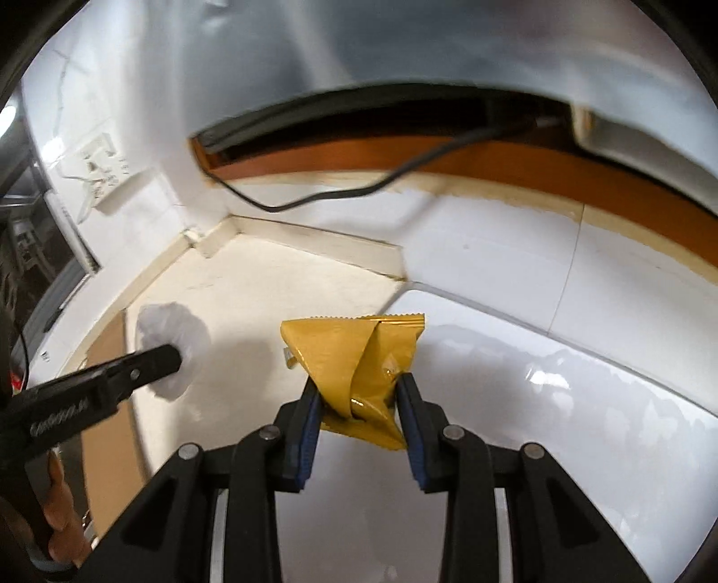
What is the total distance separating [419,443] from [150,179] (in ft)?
2.10

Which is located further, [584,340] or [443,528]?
[584,340]

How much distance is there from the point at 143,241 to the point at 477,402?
643mm

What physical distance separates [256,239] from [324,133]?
26.3cm

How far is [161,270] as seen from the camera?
48.2cm

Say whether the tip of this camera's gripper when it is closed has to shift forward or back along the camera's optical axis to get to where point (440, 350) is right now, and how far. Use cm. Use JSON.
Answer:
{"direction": "forward", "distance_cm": 6.9}

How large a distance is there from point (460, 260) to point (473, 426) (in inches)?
4.63

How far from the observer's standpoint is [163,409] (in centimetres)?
21.7

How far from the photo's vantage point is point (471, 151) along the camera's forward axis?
125 mm

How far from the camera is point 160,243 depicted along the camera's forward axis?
0.47 metres

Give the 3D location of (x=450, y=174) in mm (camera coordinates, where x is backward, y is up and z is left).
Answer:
(-146, 79, -54)

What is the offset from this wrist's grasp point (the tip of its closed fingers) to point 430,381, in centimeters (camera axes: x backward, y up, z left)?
(-5.5, -1.6, -4.7)

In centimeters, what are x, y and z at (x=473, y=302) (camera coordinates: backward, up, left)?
(-21.3, 0.3, -9.2)

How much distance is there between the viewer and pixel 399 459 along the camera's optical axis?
6.03 inches

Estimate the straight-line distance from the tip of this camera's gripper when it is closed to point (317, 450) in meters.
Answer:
0.08

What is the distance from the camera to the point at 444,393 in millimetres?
174

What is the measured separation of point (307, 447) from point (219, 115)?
20.9cm

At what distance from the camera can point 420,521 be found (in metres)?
0.12

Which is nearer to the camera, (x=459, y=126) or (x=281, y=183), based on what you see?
(x=459, y=126)

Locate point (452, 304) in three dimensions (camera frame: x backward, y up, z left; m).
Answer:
(-0.221, 0.001, -0.076)

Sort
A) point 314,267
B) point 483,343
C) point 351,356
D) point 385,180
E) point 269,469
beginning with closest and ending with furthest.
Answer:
1. point 269,469
2. point 351,356
3. point 385,180
4. point 483,343
5. point 314,267

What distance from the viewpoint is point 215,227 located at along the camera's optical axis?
1.425 feet

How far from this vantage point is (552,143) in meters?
0.10

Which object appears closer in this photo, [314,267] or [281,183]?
[281,183]

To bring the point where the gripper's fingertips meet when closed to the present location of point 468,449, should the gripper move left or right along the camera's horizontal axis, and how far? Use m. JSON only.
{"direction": "right", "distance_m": 0.029}

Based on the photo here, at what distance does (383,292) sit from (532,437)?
17.7cm

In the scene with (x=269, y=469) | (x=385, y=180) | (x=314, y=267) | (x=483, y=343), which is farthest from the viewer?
(x=314, y=267)
